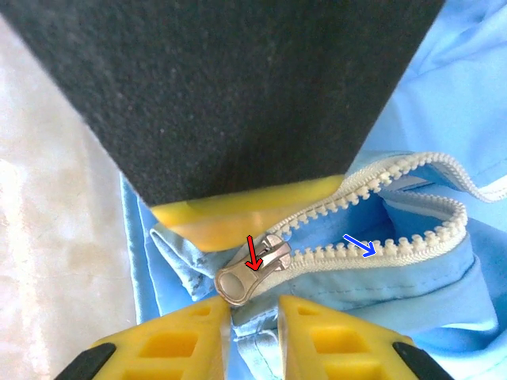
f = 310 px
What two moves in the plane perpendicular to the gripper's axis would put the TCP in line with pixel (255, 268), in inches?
0.0 inches left / 0.6 inches up.
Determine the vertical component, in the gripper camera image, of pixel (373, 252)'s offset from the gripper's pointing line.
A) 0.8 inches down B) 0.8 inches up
B) 0.8 inches up
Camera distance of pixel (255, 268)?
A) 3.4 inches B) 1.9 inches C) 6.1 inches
A) 3.4 inches
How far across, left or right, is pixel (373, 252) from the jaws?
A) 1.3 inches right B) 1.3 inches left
A) 1.3 inches right
